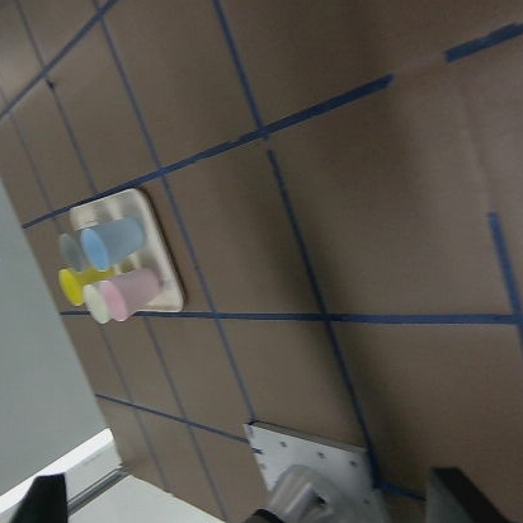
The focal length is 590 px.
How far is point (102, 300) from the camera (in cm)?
103.1
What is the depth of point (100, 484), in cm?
159.1
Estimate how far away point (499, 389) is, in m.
0.575
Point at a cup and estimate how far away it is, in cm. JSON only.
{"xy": [108, 243], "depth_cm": 95.3}
